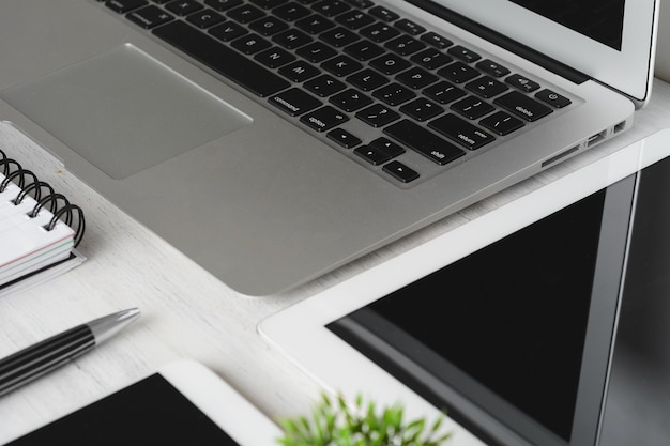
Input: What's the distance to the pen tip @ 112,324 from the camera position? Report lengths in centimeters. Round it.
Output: 66 centimeters
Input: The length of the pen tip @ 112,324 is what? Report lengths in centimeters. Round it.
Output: 2 centimeters
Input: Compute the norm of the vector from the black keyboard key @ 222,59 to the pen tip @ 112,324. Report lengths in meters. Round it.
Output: 0.22 meters
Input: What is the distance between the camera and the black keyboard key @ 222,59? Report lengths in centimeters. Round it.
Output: 83 centimeters
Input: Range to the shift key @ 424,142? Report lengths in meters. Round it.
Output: 0.76 meters
